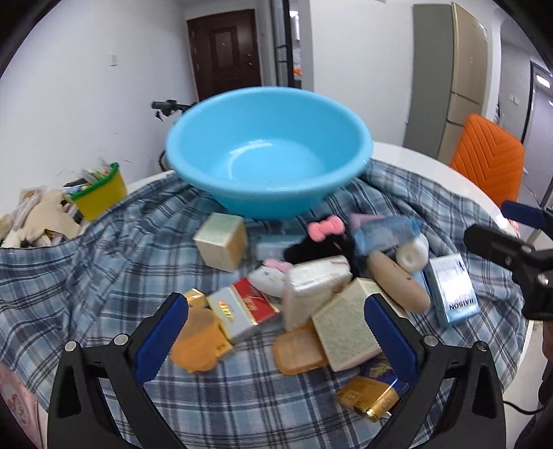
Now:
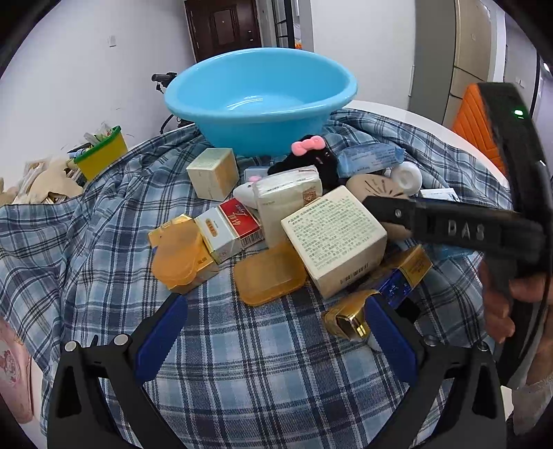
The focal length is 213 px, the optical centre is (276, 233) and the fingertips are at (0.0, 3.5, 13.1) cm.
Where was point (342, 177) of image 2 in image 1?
[359, 256]
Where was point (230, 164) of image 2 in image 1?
[241, 235]
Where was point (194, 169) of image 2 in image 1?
[203, 241]
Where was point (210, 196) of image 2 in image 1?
[219, 266]
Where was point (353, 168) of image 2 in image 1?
[369, 245]
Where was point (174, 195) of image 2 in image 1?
[181, 260]
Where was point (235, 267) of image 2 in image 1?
[253, 350]
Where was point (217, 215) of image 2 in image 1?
[231, 297]
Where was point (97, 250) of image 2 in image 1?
[105, 318]
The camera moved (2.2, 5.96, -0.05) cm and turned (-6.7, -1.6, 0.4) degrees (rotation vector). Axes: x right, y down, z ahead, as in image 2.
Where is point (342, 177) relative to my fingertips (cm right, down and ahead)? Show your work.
Same point in image 1: (359, 256)
Lens distortion: too large to triangulate
Depth: about 21.2 cm
Right of the camera: about 7.0 cm
Down from the camera: about -6.0 cm
Offset = (right, down, depth) - fingertips = (7.0, -6.0, 21.2) - (0.0, 3.5, 13.1) = (7.0, -9.5, 8.1) cm
Between the fingers? no
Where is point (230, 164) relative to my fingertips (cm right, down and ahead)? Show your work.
Same point in image 1: (241, 235)
Lens distortion: too large to triangulate
Depth: about 25.7 cm
Right of the camera: about -5.8 cm
Down from the camera: about -8.9 cm
Offset = (right, down, depth) - fingertips = (-5.8, -8.9, 25.7) - (0.0, 3.5, 13.1) = (-5.8, -12.4, 12.6) cm
Between the fingers? no
